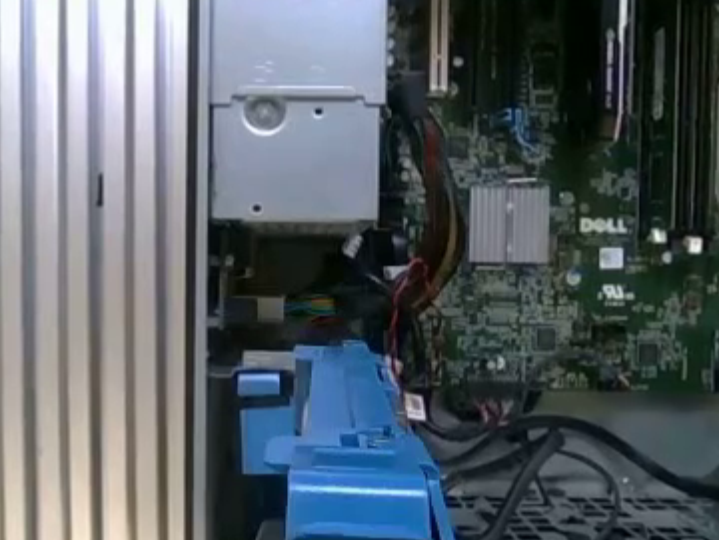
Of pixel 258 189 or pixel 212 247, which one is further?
pixel 212 247

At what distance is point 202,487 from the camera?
29.1 cm

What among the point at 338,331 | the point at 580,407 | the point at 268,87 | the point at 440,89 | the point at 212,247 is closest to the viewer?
the point at 268,87

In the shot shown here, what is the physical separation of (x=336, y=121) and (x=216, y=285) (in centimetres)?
8.2

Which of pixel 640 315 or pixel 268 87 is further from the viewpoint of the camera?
pixel 640 315

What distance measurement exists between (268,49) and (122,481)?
0.28 meters

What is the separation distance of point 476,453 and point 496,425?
0.02 meters

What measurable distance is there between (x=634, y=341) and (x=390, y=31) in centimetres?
22.1

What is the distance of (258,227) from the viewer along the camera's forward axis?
314 mm

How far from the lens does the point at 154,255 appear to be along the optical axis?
1.485ft

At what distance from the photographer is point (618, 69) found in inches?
15.31

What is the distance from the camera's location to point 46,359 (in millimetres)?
444

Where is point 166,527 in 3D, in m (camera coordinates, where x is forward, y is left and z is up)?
(0.450, 0.113, -0.151)

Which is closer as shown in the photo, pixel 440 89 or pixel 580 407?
pixel 440 89

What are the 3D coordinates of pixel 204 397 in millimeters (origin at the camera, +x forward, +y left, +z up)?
(295, 59, -48)

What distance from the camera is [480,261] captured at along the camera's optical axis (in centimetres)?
44.7

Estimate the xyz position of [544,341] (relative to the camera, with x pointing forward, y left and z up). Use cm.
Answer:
(45.5, -10.3, -4.0)

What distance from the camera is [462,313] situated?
1.479 ft

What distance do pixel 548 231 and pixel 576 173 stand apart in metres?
0.04

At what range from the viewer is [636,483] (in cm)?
46.6

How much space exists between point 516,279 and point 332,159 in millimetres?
189

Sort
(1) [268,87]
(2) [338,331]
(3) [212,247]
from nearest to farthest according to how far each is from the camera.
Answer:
(1) [268,87], (3) [212,247], (2) [338,331]

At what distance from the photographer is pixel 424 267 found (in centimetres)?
39.0
